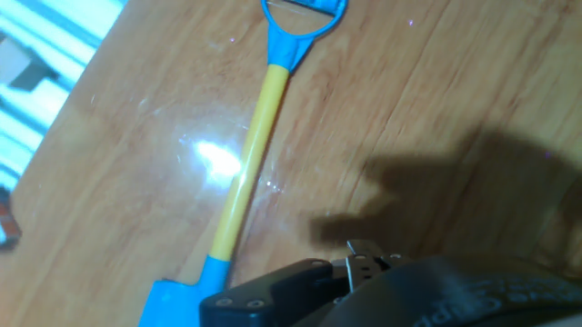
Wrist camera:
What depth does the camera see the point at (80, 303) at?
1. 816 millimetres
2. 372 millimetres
2
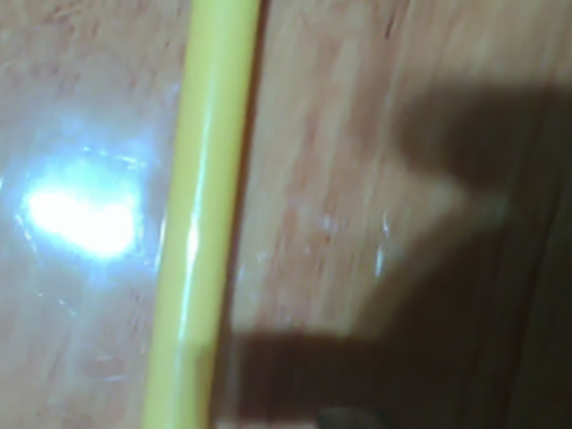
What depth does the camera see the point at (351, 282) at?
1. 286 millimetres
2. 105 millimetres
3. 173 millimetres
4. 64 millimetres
1
